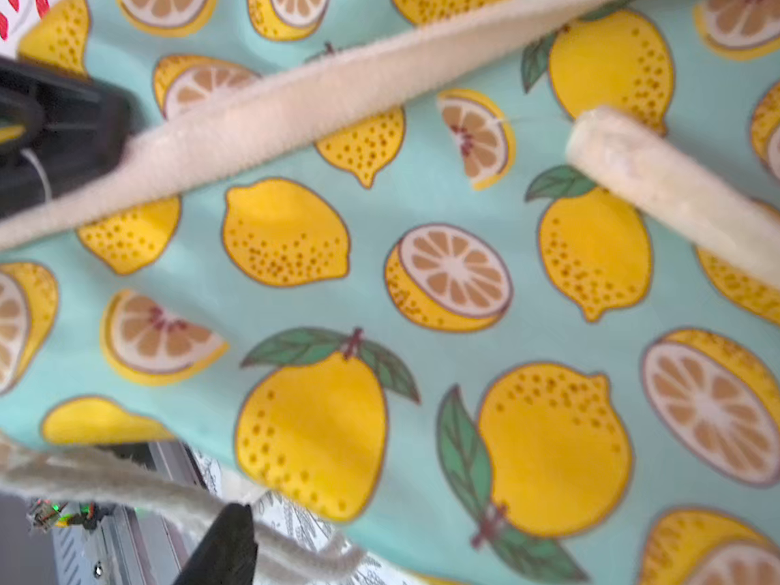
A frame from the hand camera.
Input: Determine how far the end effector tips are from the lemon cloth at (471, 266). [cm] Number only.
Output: 5.8
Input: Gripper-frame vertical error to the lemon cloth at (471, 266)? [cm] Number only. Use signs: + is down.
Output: -5.2
